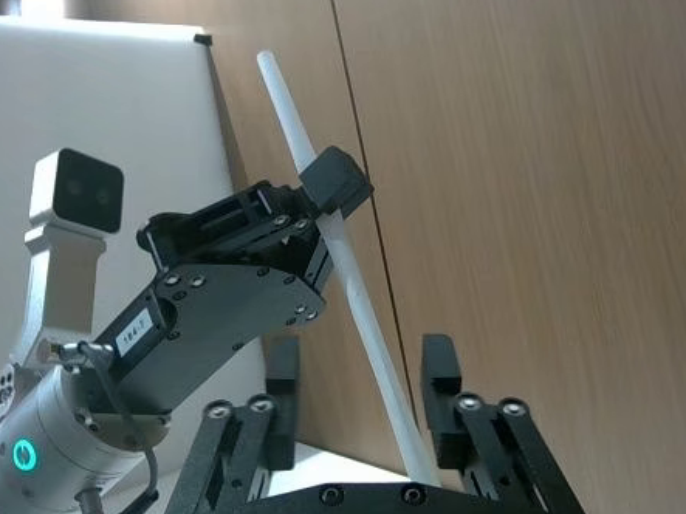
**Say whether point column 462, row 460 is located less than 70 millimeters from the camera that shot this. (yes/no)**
No

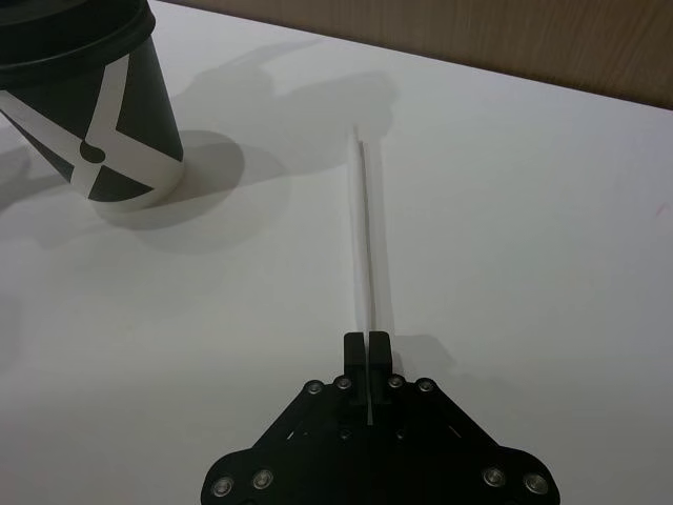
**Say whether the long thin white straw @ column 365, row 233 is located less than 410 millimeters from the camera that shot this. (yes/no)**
Yes

